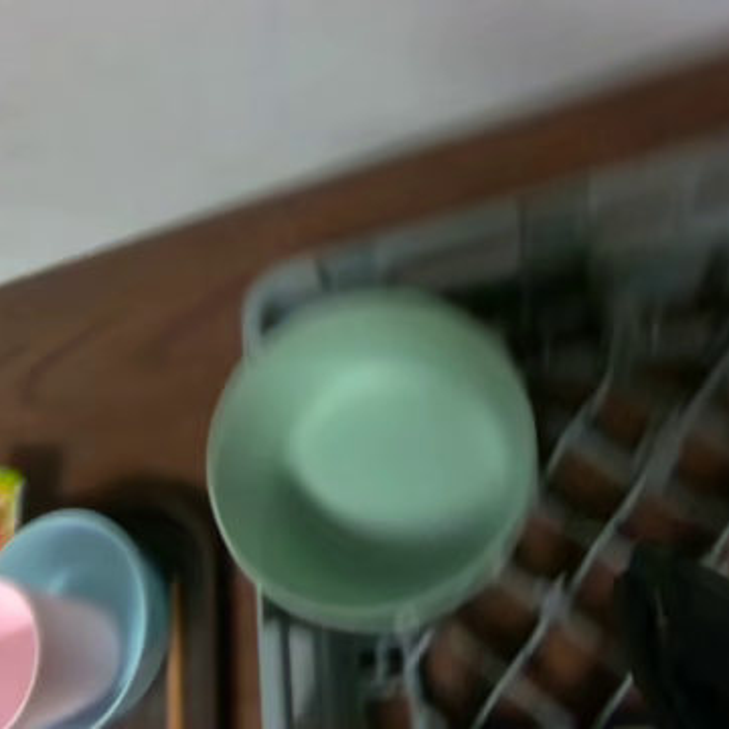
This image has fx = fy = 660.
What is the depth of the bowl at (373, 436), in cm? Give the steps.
Actual size ≈ 12.6 cm
Edge pixels: (207, 460), (535, 460)
Size in pixels = 535 − 207 = 328 px
Distance from the camera = focal length × actual size / size in pixels = 660 × 12.6 / 328 = 25.4 cm
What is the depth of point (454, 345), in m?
0.26
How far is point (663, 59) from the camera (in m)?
0.40
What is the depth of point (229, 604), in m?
0.37
